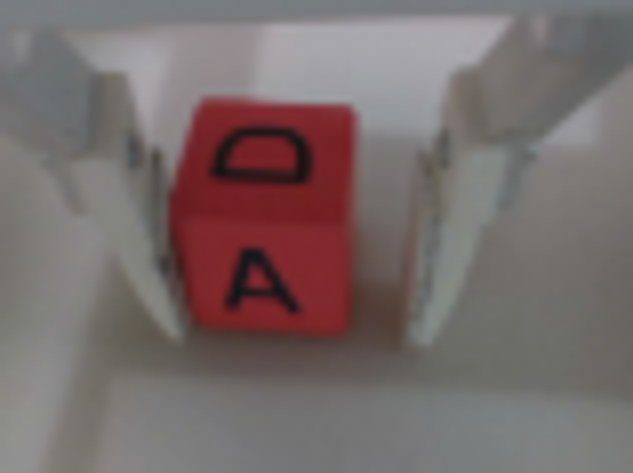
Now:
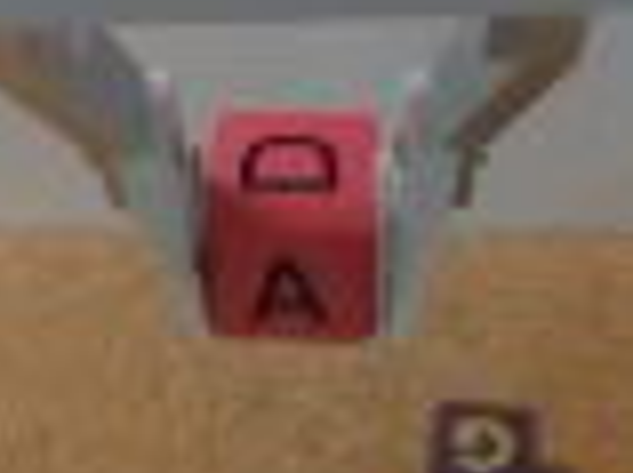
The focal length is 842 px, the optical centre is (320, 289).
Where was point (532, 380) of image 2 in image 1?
out of view
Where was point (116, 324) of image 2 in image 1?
out of view
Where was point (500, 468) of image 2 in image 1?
out of view
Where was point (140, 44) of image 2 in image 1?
out of view
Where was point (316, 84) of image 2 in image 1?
out of view
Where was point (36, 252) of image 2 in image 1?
out of view
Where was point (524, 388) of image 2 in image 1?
out of view
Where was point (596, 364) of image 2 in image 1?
out of view
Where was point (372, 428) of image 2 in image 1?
out of view
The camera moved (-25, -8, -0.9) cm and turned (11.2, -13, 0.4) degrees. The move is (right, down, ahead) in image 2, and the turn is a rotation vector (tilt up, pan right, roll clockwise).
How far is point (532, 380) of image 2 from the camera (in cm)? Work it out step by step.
Match in image 1: out of view, so can't triangulate
Depth ≈ 33.6 cm
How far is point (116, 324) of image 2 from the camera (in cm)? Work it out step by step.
Match in image 1: out of view, so can't triangulate
Depth ≈ 39.6 cm
